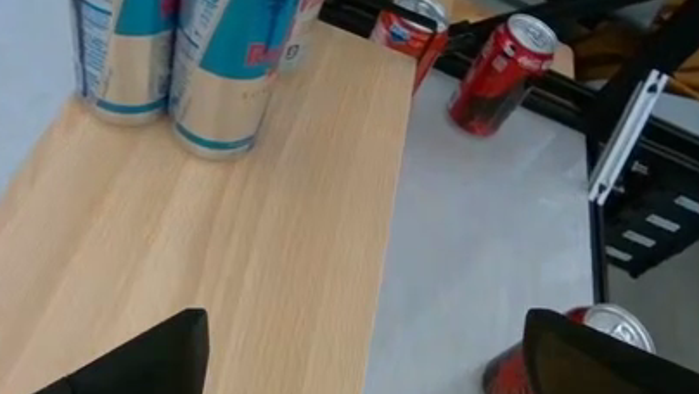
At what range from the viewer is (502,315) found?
505 millimetres

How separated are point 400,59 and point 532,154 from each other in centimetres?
28.9

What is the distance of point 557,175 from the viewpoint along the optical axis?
25.40 inches

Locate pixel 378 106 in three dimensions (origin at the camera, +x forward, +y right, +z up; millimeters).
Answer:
(386, 18, 61)

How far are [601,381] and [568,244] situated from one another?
0.540m

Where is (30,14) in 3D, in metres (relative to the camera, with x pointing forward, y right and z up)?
(0.518, -0.302, 0.173)

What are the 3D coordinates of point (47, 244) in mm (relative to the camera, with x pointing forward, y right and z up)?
(250, -141, -22)

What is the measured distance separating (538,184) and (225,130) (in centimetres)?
42.9

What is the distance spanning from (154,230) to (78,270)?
4.1 cm

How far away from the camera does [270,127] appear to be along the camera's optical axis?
0.341 m

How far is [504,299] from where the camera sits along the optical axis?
0.516 metres

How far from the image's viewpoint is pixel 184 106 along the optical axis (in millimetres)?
286

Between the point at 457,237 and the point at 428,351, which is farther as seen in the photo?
the point at 457,237

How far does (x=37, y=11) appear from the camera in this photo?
0.523 m

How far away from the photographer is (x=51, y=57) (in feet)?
1.629

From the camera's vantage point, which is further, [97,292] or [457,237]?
[457,237]

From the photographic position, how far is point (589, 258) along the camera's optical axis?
587mm

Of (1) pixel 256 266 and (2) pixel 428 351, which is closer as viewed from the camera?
(1) pixel 256 266

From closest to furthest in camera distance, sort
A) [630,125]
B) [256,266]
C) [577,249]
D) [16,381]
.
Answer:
[16,381], [256,266], [577,249], [630,125]

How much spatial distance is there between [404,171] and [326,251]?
10.87 inches

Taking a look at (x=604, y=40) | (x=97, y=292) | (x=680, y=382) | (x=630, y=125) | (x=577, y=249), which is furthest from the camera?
(x=604, y=40)

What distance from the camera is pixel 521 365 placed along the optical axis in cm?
40.9

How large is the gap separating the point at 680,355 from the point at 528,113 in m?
1.317
